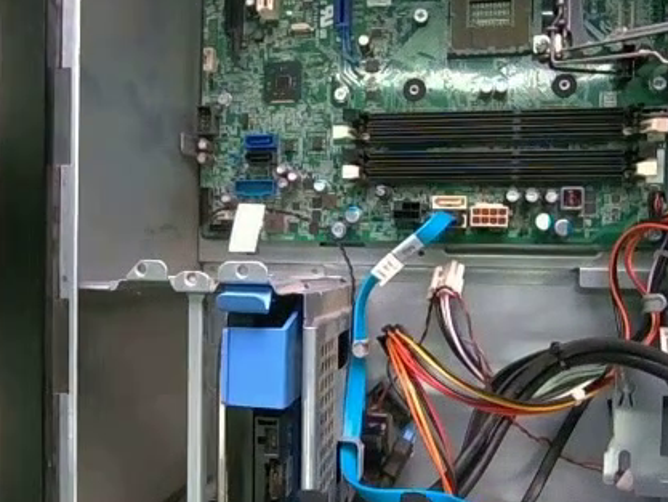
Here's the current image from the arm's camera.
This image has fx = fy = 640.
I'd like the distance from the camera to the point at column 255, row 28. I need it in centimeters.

35.5

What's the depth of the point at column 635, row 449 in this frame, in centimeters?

27.3

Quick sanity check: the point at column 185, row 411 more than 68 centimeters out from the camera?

no

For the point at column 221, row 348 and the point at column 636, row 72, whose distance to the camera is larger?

point at column 636, row 72

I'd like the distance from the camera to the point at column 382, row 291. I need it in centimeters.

34.9

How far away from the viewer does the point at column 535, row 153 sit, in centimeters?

31.9

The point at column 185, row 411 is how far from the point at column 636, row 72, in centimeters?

29.6

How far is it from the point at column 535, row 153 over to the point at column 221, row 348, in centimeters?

19.5

